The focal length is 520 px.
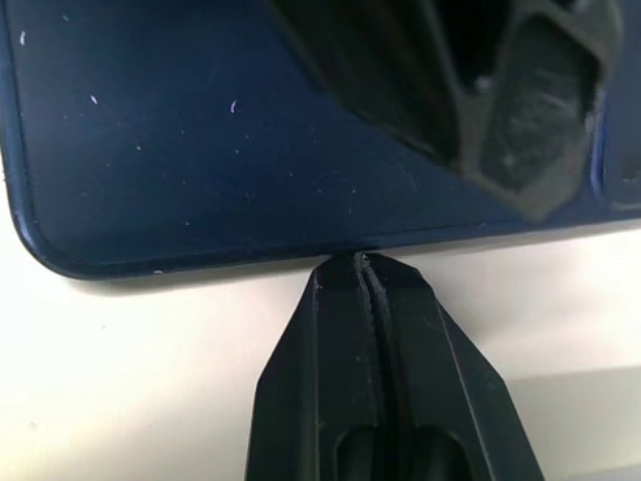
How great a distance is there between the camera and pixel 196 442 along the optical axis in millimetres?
94

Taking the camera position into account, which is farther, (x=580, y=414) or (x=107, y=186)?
(x=580, y=414)

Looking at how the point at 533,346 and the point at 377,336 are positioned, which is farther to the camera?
the point at 533,346

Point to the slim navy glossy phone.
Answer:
[291, 105]

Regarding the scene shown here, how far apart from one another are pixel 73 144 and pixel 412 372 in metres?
0.06

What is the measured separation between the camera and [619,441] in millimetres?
124

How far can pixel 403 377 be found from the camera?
0.206ft

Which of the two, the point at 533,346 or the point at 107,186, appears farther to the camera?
the point at 533,346

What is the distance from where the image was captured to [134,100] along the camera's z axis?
0.08 m

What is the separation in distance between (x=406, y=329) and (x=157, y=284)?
0.160 feet

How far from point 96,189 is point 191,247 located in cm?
1.7

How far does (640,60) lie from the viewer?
0.360 feet

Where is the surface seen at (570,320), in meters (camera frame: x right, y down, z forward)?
(0.060, 0.019, 0.125)

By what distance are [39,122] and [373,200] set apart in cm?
5.6

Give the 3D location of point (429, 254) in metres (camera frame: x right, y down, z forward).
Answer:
(0.023, 0.003, 0.111)

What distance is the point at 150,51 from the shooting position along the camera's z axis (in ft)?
0.26

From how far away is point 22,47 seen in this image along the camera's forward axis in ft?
0.24

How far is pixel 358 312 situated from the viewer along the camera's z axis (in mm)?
73
